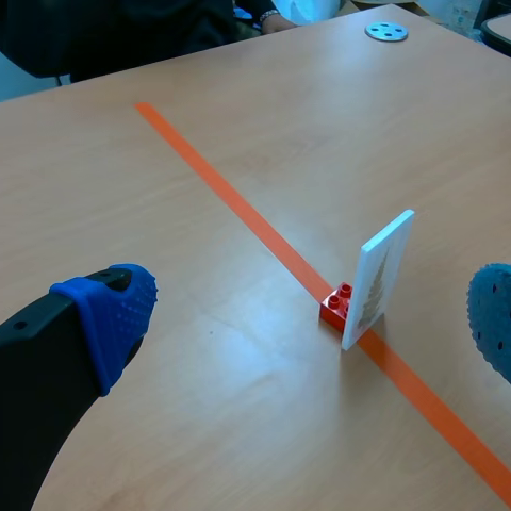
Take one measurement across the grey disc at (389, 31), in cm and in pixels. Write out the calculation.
Physical size ≈ 7.7 cm
Edges: (365, 31), (408, 31)
Size in the image = 408 - 365 = 43 px
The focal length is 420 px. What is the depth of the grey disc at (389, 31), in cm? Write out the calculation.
Depth = focal length * physical size / size in the image = 420 * 7.7 / 43 = 75.2 cm
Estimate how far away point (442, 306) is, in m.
0.37
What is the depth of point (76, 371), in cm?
8.7
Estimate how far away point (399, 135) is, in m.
0.53
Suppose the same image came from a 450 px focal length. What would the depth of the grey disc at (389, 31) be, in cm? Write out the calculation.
Depth = focal length * physical size / size in the image = 450 * 7.7 / 43 = 80.6 cm
